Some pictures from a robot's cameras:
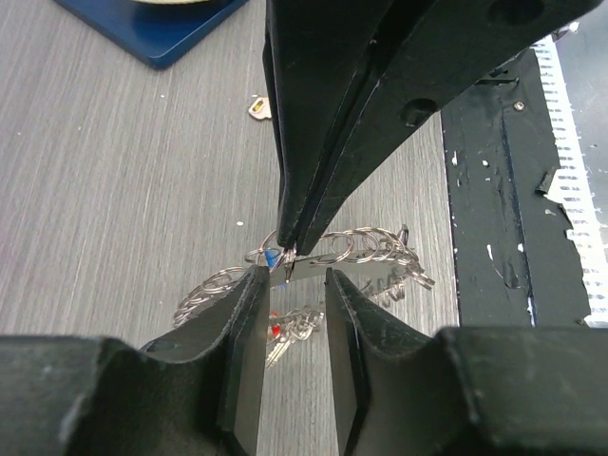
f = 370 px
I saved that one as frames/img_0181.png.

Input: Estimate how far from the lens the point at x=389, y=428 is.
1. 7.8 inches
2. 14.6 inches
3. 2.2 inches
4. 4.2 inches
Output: 3
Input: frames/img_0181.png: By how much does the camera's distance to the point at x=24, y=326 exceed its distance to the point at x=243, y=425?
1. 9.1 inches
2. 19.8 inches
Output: 1
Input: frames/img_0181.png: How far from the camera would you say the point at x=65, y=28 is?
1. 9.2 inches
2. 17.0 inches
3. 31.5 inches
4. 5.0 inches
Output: 2
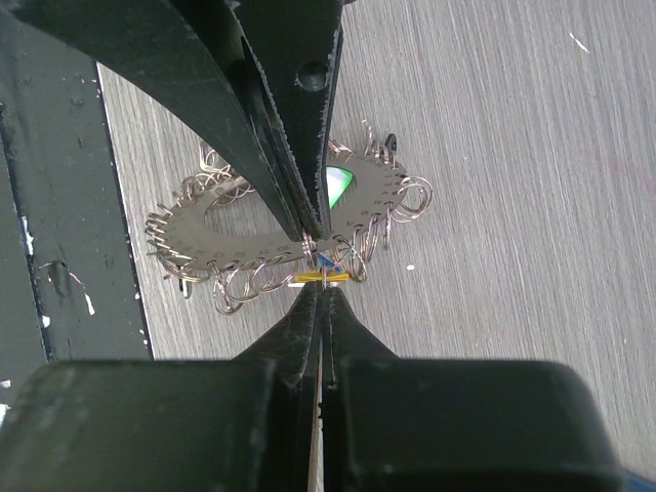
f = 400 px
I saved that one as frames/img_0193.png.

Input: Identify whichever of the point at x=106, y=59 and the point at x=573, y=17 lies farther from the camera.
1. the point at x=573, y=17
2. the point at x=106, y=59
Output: 1
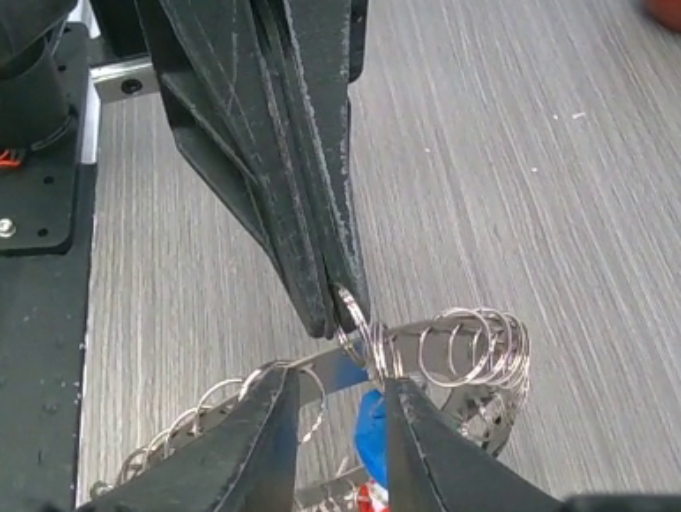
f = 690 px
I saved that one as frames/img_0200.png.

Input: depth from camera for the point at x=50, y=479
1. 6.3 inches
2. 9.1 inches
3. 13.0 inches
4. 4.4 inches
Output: 3
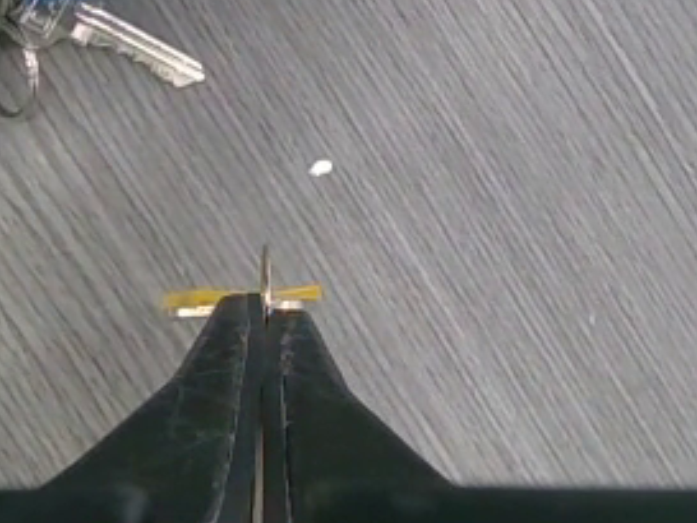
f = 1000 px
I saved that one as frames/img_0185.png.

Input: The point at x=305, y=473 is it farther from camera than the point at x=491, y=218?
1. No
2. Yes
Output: 1
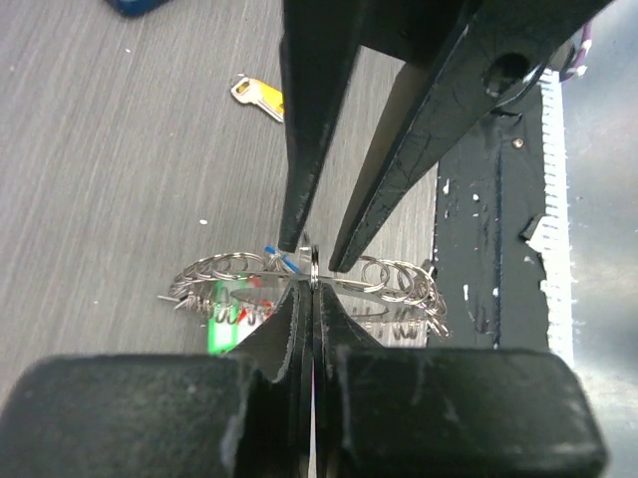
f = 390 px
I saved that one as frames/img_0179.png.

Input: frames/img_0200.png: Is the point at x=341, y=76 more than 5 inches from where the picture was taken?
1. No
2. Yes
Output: 2
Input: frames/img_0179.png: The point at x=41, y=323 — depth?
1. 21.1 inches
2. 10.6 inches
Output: 2
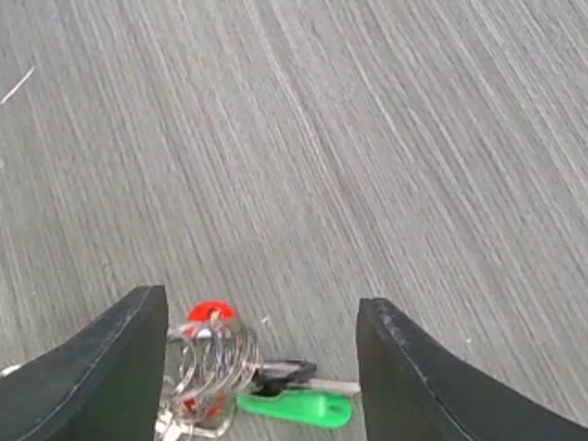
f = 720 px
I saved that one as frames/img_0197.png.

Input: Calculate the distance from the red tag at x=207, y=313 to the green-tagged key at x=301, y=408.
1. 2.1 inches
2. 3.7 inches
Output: 1
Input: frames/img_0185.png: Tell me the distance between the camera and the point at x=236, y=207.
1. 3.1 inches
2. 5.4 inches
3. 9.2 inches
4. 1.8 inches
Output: 3
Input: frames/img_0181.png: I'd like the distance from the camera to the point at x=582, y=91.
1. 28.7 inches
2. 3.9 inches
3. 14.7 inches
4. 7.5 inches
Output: 3
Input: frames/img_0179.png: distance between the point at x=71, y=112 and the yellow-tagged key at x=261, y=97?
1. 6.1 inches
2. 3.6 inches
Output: 1
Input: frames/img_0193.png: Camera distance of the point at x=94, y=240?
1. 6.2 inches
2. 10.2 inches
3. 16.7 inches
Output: 2
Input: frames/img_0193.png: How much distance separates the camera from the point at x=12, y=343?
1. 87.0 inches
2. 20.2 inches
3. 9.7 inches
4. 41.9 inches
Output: 3
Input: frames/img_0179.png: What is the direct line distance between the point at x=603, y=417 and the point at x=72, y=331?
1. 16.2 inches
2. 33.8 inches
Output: 1
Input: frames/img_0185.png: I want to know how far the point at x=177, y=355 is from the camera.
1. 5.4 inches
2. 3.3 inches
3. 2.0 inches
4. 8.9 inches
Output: 4
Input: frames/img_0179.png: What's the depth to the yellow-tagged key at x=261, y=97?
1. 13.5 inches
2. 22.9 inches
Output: 1
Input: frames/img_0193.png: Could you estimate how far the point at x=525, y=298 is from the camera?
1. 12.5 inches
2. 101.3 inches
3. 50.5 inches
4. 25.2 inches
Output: 1
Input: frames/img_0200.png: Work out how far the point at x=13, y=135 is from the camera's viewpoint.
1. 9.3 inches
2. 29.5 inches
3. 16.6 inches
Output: 3
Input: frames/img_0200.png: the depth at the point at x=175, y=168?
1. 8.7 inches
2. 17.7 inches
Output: 2
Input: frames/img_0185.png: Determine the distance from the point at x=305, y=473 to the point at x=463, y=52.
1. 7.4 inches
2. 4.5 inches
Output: 1
